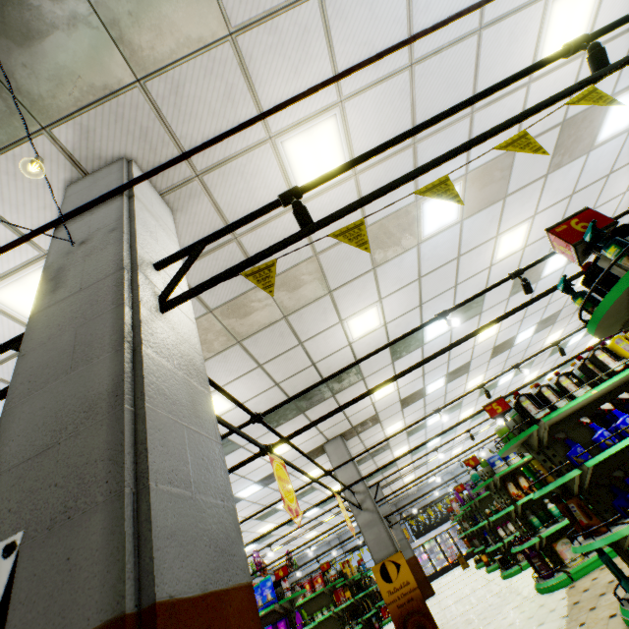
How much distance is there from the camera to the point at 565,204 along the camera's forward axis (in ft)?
21.3

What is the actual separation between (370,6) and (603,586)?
8.20 meters

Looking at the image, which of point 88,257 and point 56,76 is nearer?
point 88,257

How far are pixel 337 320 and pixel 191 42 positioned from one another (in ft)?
14.6

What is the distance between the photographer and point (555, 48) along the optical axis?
4039 mm

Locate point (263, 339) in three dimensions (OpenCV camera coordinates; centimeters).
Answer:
(-90, 45, 559)

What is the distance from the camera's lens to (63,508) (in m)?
1.03

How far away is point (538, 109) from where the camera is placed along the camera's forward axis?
1.92 metres

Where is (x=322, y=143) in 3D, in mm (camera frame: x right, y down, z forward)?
(98, -1995, 3680)

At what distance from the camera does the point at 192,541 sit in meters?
1.09

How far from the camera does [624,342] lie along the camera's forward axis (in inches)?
169

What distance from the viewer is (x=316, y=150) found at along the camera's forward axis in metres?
3.71

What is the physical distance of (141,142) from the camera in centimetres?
299

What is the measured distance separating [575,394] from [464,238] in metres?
3.08

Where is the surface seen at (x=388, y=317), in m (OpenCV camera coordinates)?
(1.58, 0.07, 6.71)

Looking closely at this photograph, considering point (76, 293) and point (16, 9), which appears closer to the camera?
point (76, 293)

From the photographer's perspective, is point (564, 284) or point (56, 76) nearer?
point (564, 284)

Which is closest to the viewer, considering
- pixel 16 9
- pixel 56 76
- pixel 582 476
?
pixel 16 9

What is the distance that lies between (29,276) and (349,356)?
18.2 feet

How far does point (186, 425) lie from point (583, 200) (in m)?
8.65

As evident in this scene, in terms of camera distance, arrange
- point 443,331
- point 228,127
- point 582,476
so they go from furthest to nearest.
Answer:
point 443,331
point 582,476
point 228,127

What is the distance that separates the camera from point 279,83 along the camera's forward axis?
10.2 feet

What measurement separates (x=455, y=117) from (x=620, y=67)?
96.6 inches
